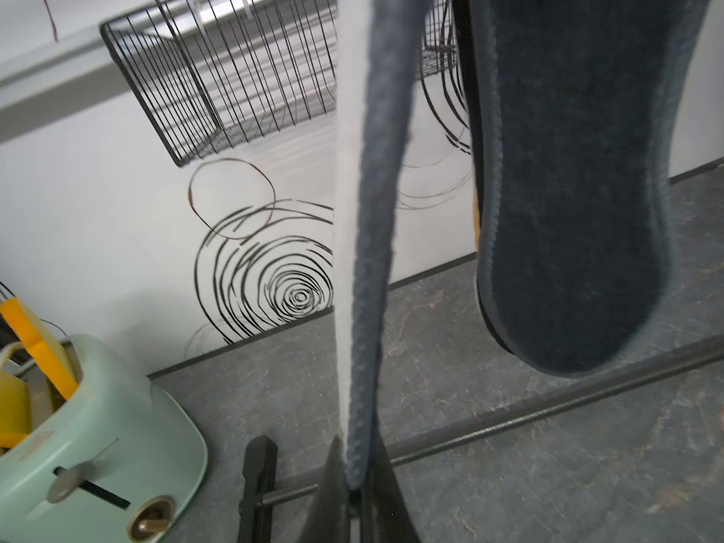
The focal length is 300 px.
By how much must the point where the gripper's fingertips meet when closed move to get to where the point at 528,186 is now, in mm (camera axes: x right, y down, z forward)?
(67, -82, 26)

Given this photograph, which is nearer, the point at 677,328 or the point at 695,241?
the point at 677,328

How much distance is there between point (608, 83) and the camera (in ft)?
0.334

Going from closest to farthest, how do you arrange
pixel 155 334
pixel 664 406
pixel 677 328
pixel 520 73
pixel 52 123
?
pixel 520 73 < pixel 664 406 < pixel 677 328 < pixel 52 123 < pixel 155 334

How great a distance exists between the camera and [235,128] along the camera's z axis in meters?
0.374

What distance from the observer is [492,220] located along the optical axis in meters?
0.129

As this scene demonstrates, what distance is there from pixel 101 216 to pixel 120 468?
1.067 feet

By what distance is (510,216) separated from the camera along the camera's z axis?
0.127 metres

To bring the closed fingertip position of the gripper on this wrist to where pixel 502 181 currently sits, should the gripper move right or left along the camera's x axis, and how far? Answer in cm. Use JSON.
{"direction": "right", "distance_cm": 5.7}

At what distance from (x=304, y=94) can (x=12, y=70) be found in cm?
29.9

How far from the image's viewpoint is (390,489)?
2.71 inches

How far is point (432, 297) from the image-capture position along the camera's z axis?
462 millimetres

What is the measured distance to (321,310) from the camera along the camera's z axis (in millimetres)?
550

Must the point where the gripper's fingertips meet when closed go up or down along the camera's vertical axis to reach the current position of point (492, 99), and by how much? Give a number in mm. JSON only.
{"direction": "up", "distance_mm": 107}

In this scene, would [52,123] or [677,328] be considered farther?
[52,123]

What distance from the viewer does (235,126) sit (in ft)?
1.221

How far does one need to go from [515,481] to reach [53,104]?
2.017 feet

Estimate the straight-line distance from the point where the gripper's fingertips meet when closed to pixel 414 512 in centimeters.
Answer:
24.1

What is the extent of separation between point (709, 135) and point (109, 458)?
2.949 ft

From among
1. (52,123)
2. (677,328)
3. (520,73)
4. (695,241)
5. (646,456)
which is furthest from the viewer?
(695,241)

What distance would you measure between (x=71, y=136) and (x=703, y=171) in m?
0.900

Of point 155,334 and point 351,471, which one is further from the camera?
point 155,334

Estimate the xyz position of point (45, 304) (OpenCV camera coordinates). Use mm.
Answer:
(-516, 51, 480)

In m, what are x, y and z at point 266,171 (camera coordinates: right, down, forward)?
(-0.139, -0.136, 0.439)

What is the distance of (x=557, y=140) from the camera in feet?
0.365

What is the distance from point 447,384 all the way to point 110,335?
1.888 feet

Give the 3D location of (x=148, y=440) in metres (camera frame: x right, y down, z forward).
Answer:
(-0.215, 0.160, 0.298)
